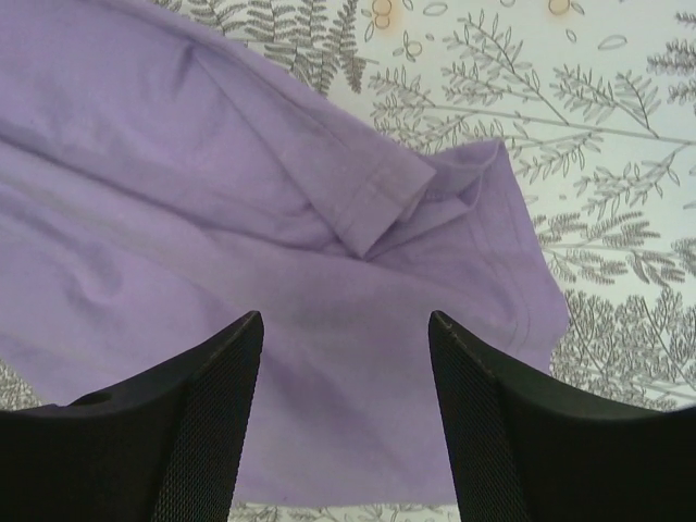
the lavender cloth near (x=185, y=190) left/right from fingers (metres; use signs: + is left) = 0.09
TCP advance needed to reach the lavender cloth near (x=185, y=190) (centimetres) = 10
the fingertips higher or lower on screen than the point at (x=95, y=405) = higher
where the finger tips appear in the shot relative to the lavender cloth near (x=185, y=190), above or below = below
